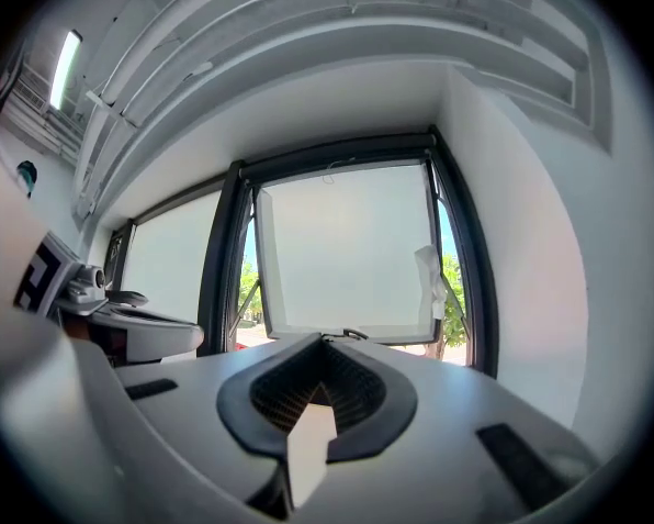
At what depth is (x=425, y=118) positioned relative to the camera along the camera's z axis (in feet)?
1.504

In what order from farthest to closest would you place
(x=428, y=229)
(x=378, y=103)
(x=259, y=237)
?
(x=259, y=237), (x=428, y=229), (x=378, y=103)

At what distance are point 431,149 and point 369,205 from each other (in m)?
0.332

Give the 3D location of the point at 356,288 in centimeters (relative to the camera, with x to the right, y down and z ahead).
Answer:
(12.5, 11.3, 70.2)

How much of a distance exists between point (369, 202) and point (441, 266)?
0.385 m

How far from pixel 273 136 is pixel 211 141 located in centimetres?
29.1

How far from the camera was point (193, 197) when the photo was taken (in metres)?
0.838

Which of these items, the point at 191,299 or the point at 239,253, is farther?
the point at 191,299

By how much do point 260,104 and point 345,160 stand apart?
1.237ft

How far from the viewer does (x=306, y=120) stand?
0.502 m

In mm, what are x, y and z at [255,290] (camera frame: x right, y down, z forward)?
(-336, 137, 735)

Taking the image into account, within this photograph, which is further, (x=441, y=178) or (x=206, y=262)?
(x=206, y=262)

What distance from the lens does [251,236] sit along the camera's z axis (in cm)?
73.9

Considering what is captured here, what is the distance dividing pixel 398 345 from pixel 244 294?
713 mm

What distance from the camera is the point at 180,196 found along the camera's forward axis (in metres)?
0.825

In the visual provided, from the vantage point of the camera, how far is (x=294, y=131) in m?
0.547

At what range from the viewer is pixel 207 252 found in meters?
0.564

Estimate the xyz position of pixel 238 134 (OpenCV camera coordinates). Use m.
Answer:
(-0.368, -0.529, 0.526)

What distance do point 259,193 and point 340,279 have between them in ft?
1.841

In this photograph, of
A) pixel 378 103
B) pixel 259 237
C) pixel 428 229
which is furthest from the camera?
pixel 259 237

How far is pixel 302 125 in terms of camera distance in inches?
20.66

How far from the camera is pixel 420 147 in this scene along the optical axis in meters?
0.492
